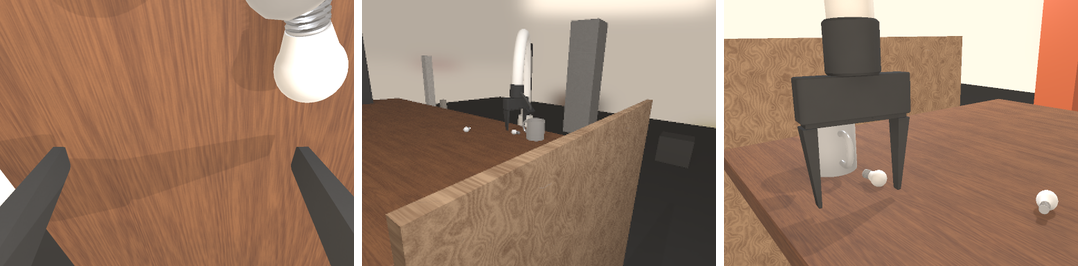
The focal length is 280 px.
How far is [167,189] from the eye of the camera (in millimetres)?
160

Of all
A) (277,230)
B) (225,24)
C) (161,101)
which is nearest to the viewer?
(225,24)

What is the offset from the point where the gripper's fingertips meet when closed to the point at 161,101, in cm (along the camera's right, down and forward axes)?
(-0.8, -2.4, -0.3)

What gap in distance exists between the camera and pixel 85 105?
0.412 feet

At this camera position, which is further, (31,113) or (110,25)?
(31,113)

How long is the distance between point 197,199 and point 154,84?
0.260 feet

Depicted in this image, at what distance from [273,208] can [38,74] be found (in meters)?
0.145

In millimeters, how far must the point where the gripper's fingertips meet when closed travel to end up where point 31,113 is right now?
71

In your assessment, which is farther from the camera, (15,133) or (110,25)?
(15,133)

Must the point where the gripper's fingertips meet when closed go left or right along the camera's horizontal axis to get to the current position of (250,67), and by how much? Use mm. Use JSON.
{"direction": "right", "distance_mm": 28}

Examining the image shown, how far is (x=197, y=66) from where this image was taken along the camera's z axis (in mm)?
113

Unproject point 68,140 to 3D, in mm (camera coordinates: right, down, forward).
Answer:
(-54, 4, 138)

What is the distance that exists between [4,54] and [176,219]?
0.423 ft

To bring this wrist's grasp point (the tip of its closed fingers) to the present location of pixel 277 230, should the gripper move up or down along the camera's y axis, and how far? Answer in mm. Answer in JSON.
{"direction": "down", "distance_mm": 53}

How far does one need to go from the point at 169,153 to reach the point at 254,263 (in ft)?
0.417

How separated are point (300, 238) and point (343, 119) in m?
0.098

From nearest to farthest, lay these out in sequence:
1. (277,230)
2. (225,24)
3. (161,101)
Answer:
(225,24) → (161,101) → (277,230)

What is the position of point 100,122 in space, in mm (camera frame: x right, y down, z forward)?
(-36, -5, 131)

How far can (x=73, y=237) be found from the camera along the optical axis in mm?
193

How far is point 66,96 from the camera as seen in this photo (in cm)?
12.3

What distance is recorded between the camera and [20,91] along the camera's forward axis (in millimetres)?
122

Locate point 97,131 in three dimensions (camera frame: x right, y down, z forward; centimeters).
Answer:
(-3.8, -0.1, 13.5)

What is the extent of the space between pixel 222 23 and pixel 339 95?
61mm

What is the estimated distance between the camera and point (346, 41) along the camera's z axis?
0.346 ft

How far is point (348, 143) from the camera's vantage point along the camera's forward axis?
5.36 inches

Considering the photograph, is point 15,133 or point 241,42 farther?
point 15,133

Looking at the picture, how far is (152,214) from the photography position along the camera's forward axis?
17.5 cm
